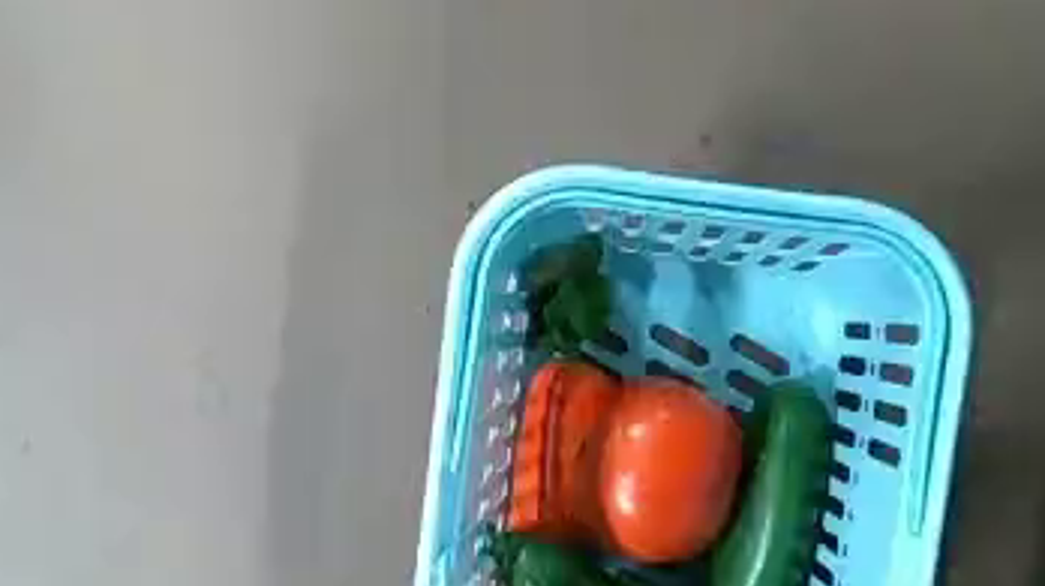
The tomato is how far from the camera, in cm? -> around 52.7 cm
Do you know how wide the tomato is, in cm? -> around 6.6 cm
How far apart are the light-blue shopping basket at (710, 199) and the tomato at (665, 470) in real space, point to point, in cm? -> around 13.9 cm
